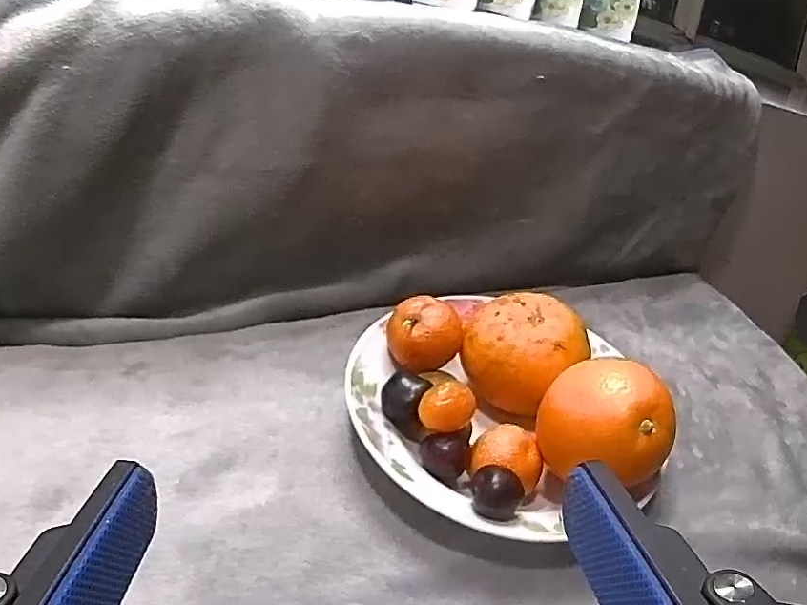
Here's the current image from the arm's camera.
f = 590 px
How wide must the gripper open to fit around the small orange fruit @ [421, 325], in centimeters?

4.1 centimeters wide.

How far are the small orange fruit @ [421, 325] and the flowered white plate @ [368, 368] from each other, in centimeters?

Straight line: 3.6 centimeters.

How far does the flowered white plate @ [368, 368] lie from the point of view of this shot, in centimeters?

I'd estimate 31.2 centimeters.

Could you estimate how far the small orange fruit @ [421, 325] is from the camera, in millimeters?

Maybe 308 millimeters.

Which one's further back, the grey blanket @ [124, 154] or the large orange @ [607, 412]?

My answer is the grey blanket.

